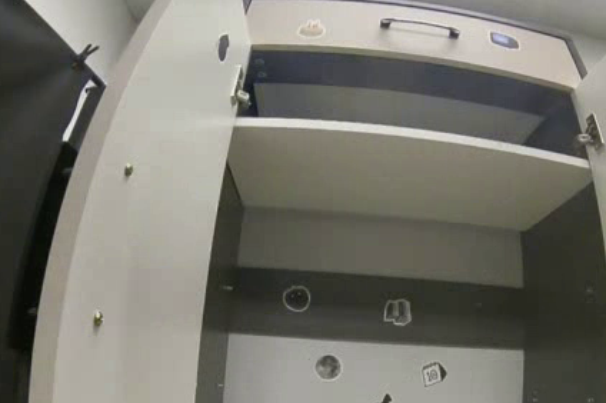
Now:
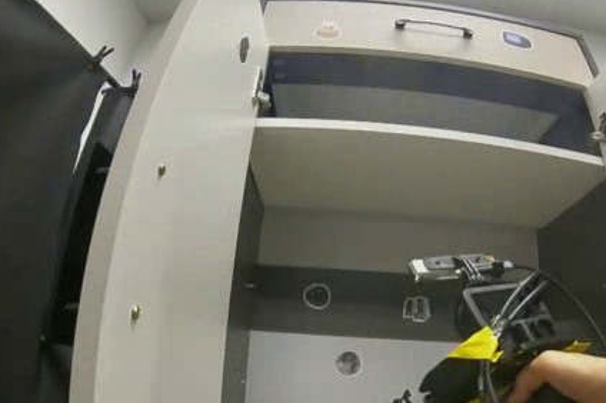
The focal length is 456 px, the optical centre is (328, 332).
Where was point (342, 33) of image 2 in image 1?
[326, 32]
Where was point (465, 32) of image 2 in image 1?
[451, 31]
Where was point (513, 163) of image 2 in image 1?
[497, 165]
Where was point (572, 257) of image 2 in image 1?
[556, 261]
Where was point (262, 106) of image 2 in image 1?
[242, 105]
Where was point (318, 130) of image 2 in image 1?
[298, 130]
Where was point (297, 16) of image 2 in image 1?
[282, 14]
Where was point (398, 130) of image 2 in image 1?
[379, 131]
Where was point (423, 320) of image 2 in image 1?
[404, 324]
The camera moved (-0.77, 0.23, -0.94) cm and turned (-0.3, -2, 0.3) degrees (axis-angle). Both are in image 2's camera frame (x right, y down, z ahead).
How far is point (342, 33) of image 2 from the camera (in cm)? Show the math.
In image 1: (326, 32)
Lens distortion: too large to triangulate
Depth ≈ 55.2 cm
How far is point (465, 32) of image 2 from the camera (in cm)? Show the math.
In image 1: (451, 31)
Lens distortion: too large to triangulate
Depth ≈ 54.5 cm
